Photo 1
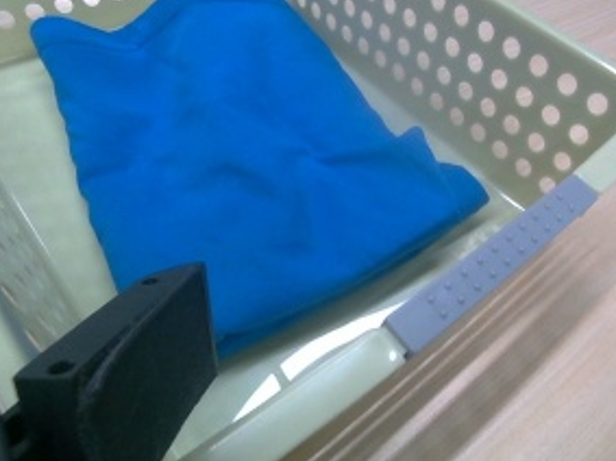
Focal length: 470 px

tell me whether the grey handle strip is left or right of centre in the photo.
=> right
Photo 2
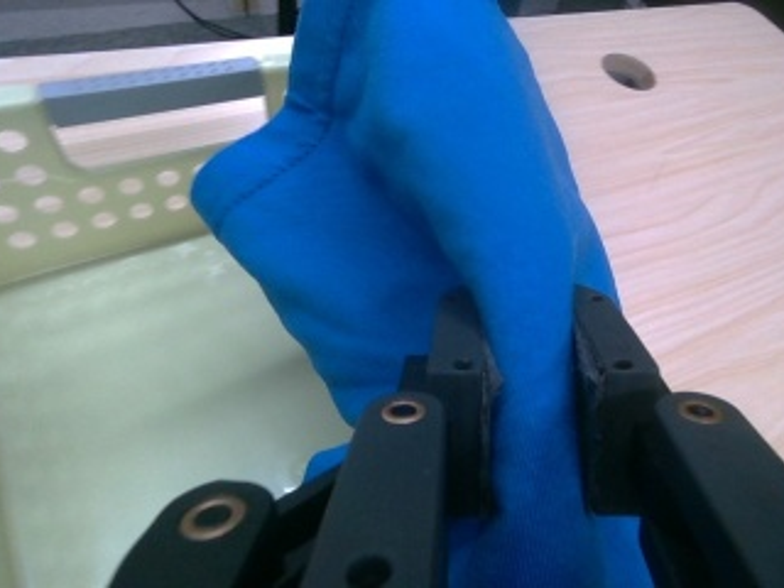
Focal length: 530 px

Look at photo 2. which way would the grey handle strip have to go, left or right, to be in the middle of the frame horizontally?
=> right
